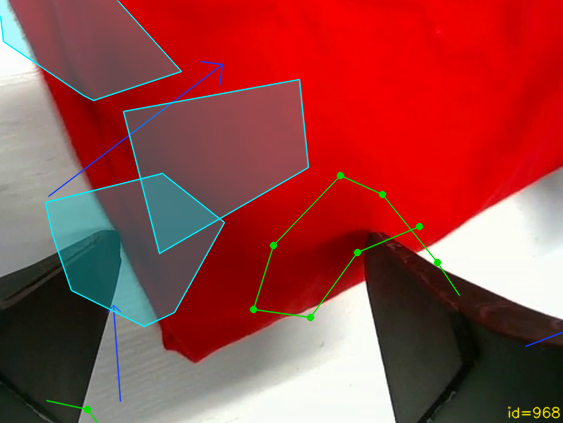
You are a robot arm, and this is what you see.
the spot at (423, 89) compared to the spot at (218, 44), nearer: the spot at (218, 44)
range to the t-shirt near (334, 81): 16.3 centimetres
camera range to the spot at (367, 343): 21.6 centimetres
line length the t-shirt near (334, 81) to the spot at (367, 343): 12.1 centimetres
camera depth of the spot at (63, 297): 10.8 centimetres
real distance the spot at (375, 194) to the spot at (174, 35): 9.6 centimetres
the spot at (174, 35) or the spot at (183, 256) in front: the spot at (174, 35)
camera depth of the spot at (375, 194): 18.2 centimetres
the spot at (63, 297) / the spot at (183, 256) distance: 5.0 centimetres
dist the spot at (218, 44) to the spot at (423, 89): 8.7 centimetres
